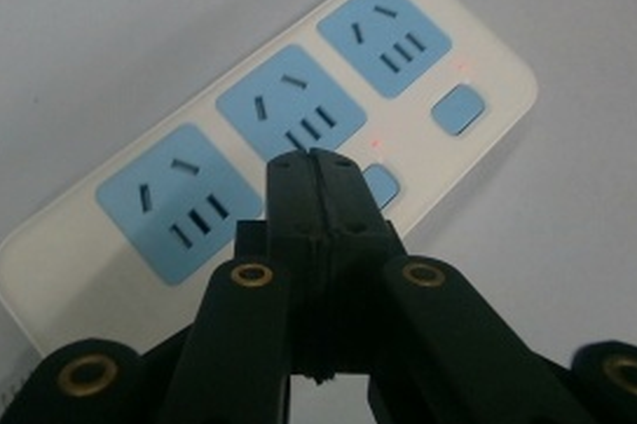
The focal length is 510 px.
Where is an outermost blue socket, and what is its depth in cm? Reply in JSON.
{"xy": [176, 197], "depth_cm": 13.9}
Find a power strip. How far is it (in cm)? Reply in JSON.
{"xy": [387, 83], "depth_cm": 15.9}
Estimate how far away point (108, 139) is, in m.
0.17
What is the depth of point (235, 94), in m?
0.15
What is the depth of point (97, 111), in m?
0.18
